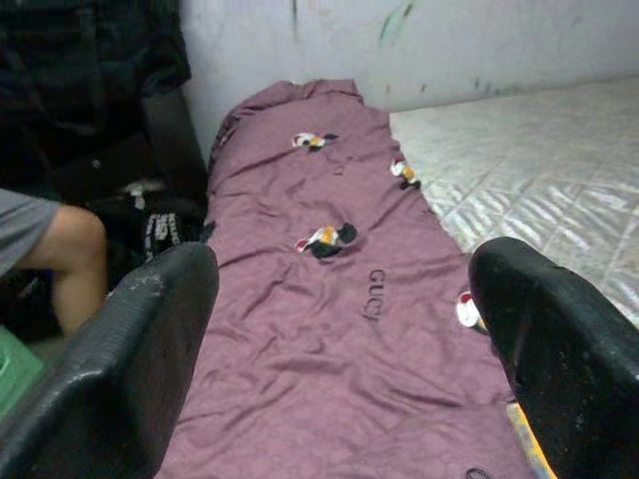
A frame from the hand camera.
Q: Which is nearest the camera out of pixel [431, 225] and pixel [113, 176]?
A) pixel [113, 176] B) pixel [431, 225]
A: B) pixel [431, 225]
Q: Pixel [294, 147] further away than pixel [323, 195]?
A) Yes B) No
A: A) Yes
Q: Estimate the camera's range to pixel [54, 288].
A) 0.392 m B) 1.680 m C) 0.811 m D) 3.476 m
A: C) 0.811 m
